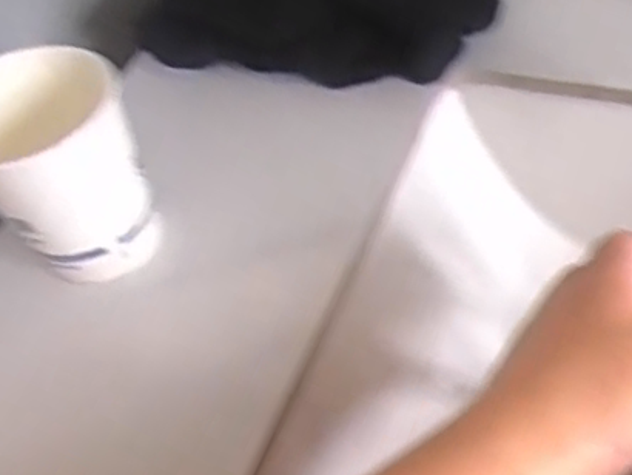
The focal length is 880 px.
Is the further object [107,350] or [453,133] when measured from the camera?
[453,133]

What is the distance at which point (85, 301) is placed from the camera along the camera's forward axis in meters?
0.438

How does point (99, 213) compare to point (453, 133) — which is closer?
point (99, 213)

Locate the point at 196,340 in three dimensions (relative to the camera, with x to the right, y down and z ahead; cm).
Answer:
(-5.6, 5.0, 44.6)

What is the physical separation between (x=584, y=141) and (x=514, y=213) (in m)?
0.060

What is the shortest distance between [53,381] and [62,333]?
22mm

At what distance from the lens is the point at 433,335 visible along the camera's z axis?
0.436 m

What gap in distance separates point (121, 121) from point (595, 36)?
0.249 m

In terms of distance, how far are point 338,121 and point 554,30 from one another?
0.125m

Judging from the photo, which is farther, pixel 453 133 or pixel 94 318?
pixel 453 133

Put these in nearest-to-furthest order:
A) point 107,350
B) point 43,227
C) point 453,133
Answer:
point 43,227, point 107,350, point 453,133

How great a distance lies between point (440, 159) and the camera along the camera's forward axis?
1.566 ft

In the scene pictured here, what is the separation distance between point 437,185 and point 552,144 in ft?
0.281

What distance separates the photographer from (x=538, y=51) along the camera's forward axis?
46.3 cm

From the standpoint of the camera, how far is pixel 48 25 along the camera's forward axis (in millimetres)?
548

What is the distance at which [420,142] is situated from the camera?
0.462 metres

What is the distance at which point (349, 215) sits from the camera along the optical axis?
0.435 m

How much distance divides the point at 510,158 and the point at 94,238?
238mm

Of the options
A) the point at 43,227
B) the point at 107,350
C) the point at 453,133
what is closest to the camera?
the point at 43,227

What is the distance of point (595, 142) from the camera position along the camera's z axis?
1.643ft

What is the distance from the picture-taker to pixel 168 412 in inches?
17.34

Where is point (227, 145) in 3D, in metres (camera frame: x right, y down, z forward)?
(-0.044, -0.047, 0.476)

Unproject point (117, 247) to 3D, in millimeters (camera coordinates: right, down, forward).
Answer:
(-86, 5, 416)
